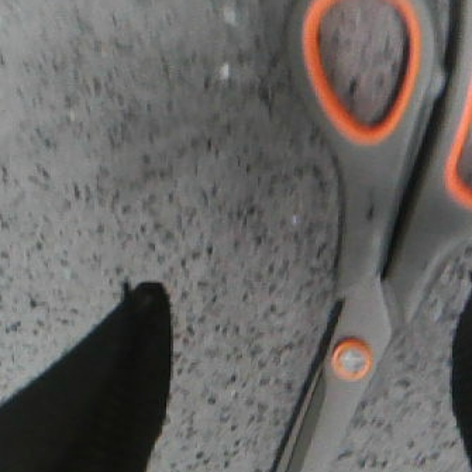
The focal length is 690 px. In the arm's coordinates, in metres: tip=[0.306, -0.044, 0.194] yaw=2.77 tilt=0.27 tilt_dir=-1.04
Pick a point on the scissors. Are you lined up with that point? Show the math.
Scissors: at (410, 207)
Going straight down, the gripper lands at: (367, 209)
Offset right in the picture ≈ 0.012 m
Offset up in the picture ≈ 0.002 m
Picture right, in the arm's axes = (cos(yaw), sin(yaw)) = (cos(2.77), sin(2.77)) = (-0.932, 0.363)
Picture up, in the arm's axes = (-sin(yaw), cos(yaw)) = (-0.363, -0.932)
Move = offset right × picture right + offset up × picture up = 0.012 × (-0.932, 0.363) + 0.002 × (-0.363, -0.932) = (-0.012, 0.002) m
New position = tip + move = (0.306, -0.044) + (-0.012, 0.002) = (0.294, -0.042) m
Length of the move = √((-0.012)² + 0.002²) = 0.012 m
Lined up (within 0.02 m)? 0.012 < 0.02, so yes
